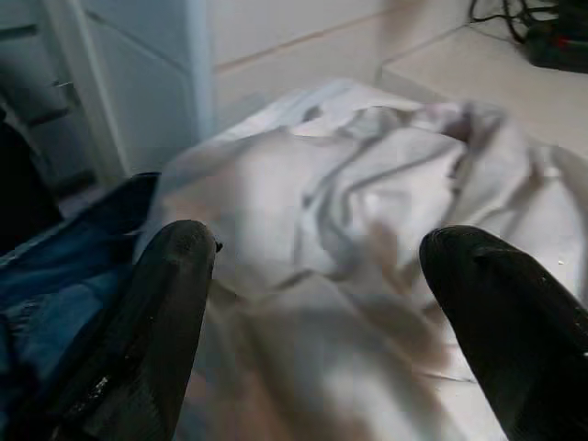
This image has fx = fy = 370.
The range from the camera to pixel [263, 297] is 12.5 cm.
Relative to the camera, pixel [356, 244] sits at a depth of 13.1 cm.
Of pixel [405, 333] and pixel [541, 209], the lower depth value goes to pixel [405, 333].
Pixel [302, 394] sits 10.5 cm from the camera.
The distance between the lens and pixel [510, 280] is 6.9 cm.
The photo places pixel [519, 96] at a depth of 33.6 cm.
